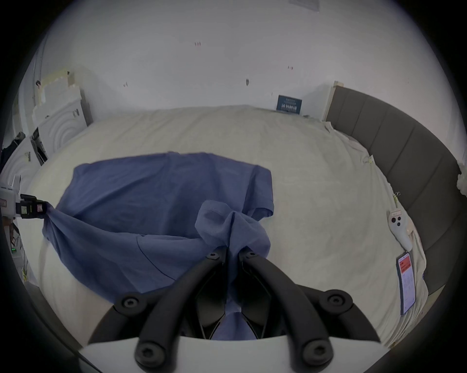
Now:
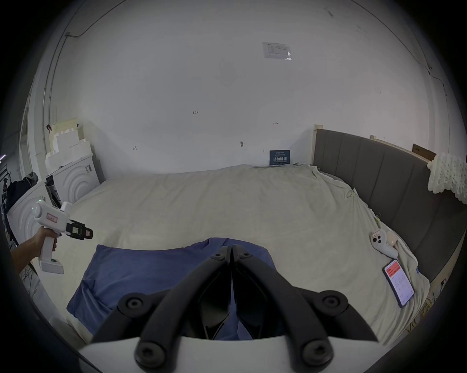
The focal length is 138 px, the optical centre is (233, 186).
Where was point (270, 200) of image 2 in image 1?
[274, 139]
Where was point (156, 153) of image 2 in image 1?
[148, 87]
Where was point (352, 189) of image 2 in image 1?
[370, 155]
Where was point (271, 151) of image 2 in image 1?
[280, 96]
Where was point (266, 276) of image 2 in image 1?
on the gripper
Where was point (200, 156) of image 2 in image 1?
[197, 91]
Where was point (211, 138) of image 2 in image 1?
[212, 72]
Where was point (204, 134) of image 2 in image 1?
[205, 67]
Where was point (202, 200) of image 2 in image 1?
[189, 130]
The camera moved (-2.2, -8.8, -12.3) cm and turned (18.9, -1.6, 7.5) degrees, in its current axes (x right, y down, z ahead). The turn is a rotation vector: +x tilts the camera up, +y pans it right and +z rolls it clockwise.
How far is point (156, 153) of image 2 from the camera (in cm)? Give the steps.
Match in image 1: (148, 87)
Lens distortion: too large to triangulate
Depth by eye: about 108.1 cm
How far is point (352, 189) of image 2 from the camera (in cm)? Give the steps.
Match in image 1: (370, 155)
Lens distortion: too large to triangulate
Depth by eye: about 54.1 cm
